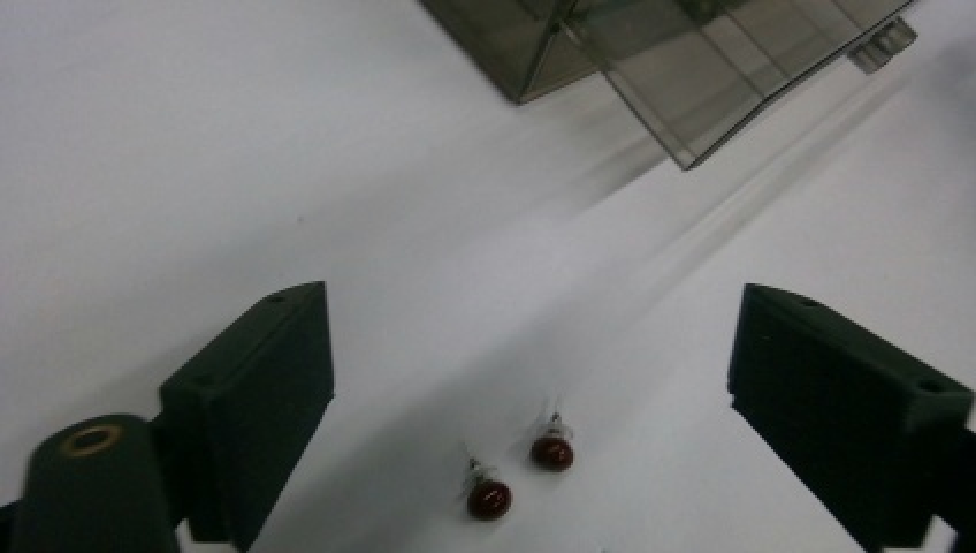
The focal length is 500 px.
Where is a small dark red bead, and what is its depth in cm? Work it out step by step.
Pixel: (489, 498)
Edge pixels: (468, 500), (512, 500)
Span in the image = 512 − 468 = 44 px
Actual span ≈ 1.1 cm
Depth = focal length × actual span / span in the image = 500 × 1.1 / 44 = 12.5 cm
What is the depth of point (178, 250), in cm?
13.9
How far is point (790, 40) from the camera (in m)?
0.27
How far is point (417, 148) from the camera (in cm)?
17.4
